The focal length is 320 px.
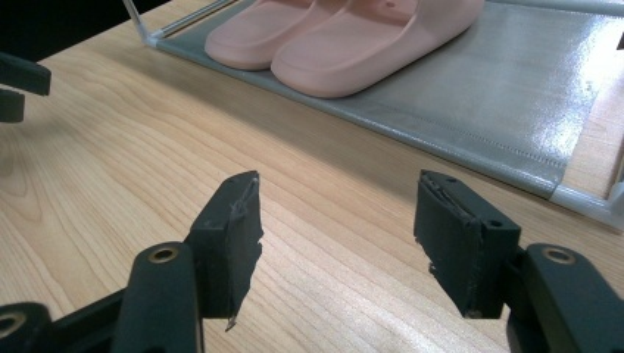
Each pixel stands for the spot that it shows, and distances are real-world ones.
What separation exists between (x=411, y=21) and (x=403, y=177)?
0.14 meters

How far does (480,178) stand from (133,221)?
0.750 feet

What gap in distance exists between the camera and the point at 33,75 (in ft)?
0.86

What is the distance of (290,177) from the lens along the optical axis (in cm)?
22.1

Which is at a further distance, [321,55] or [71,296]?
[321,55]

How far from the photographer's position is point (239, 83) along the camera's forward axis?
0.31 m

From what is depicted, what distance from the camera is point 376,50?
0.26 metres

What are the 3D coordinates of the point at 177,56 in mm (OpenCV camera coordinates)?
(-156, -141, 371)

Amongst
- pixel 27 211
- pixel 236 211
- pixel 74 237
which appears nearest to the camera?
pixel 236 211

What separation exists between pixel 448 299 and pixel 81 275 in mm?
209

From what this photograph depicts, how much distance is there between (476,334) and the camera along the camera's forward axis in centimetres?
14.3

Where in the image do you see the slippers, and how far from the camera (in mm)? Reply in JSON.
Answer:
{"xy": [346, 40], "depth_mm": 274}

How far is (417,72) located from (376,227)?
0.16m

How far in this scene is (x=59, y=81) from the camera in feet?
1.21

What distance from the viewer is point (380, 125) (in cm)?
23.7

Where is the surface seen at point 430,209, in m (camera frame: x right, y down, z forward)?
(0.035, 0.009, 0.092)

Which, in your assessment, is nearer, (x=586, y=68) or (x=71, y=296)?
(x=71, y=296)

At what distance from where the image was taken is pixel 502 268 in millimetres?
71
